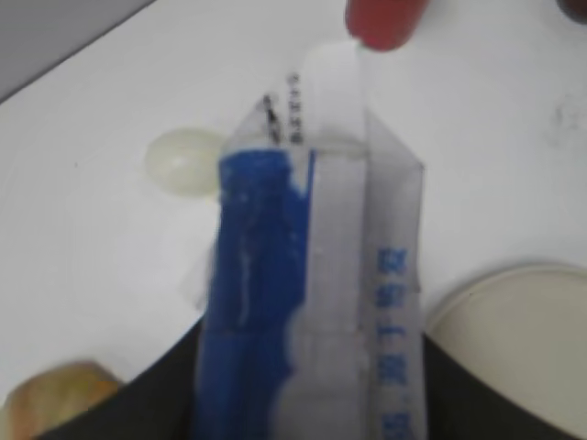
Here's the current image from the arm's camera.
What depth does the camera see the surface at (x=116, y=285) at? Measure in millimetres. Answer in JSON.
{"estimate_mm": 333}
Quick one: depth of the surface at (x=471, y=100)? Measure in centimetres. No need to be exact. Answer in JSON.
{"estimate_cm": 36}
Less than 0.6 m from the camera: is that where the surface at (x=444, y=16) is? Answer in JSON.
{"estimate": true}
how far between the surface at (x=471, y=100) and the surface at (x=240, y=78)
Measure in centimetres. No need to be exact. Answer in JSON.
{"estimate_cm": 18}
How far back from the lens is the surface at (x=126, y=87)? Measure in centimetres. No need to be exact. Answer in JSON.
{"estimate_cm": 35}
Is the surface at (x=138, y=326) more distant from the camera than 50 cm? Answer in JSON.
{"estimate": false}
